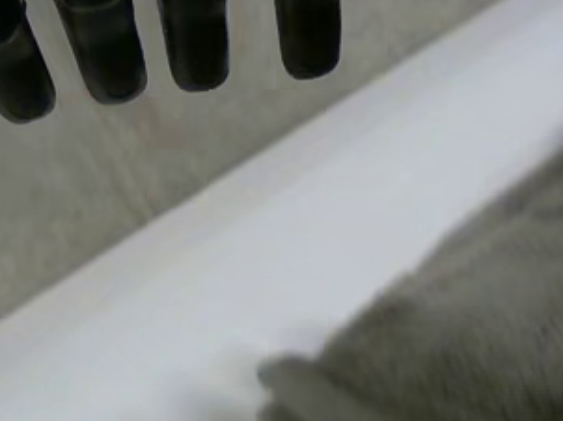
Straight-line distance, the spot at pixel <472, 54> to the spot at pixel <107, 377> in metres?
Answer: 0.421 m
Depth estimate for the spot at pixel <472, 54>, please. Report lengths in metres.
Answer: 0.652 m
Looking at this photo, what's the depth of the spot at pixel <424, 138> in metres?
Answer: 0.536 m
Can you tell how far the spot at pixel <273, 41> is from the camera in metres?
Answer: 0.662 m
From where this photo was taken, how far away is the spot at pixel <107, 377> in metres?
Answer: 0.431 m
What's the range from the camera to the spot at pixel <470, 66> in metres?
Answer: 0.628 m
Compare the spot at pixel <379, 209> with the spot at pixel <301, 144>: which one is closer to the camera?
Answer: the spot at pixel <379, 209>
